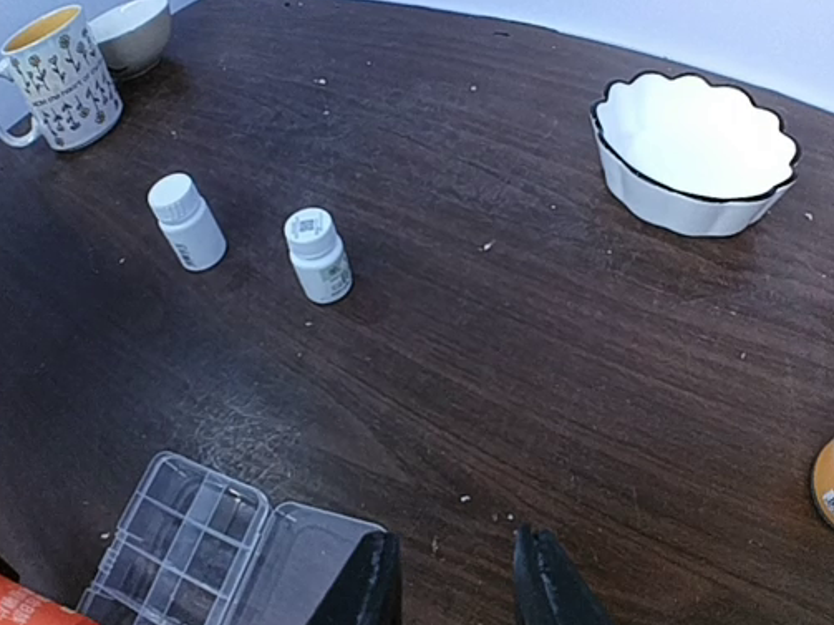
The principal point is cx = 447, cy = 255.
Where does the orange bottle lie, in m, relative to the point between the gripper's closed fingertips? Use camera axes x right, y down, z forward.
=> (-0.159, 0.079, 0.041)
